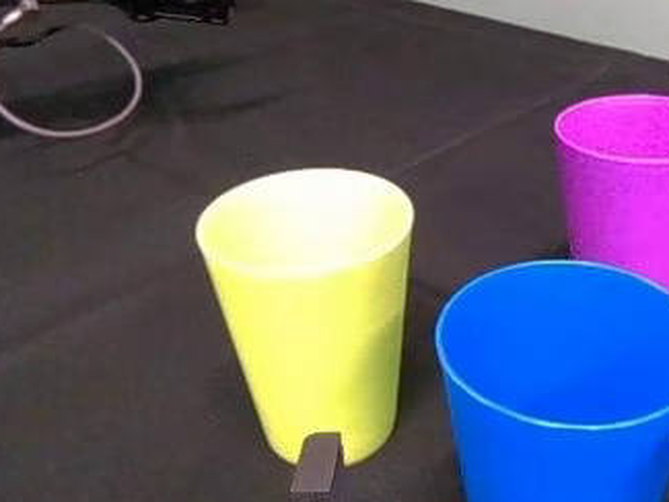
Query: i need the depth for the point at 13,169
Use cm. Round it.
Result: 49 centimeters
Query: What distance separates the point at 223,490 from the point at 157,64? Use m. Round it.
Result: 0.44 meters
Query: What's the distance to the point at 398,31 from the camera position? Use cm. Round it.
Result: 67 centimeters
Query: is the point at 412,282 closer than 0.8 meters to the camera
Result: Yes
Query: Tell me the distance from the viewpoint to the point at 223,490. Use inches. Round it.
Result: 10 inches
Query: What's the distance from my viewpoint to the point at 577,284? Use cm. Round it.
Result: 21 centimeters
